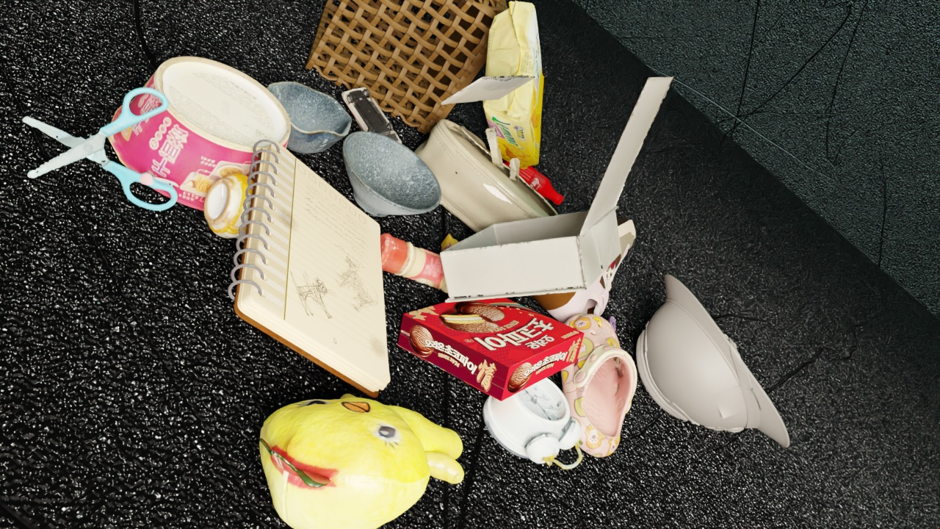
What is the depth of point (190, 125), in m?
0.66
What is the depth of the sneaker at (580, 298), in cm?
98.8
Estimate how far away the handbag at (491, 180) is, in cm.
97.5
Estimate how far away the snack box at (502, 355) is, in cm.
71.8
